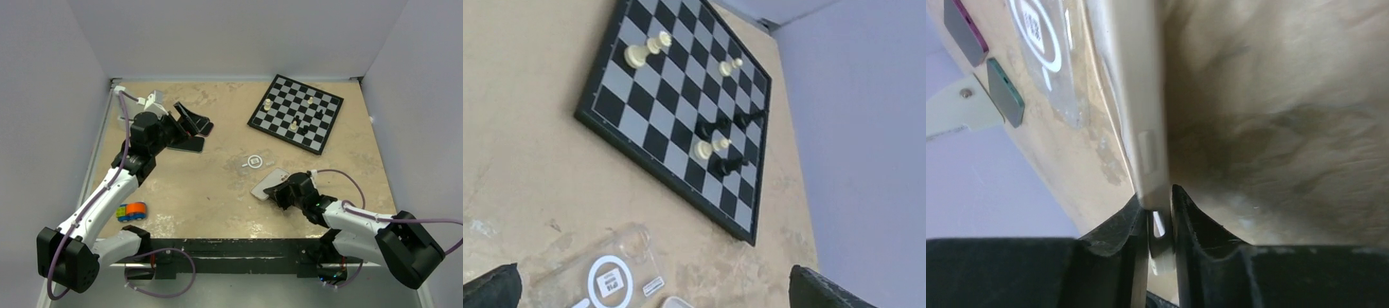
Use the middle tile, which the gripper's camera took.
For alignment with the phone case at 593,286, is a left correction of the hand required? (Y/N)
Y
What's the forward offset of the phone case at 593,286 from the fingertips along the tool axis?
14.3 cm
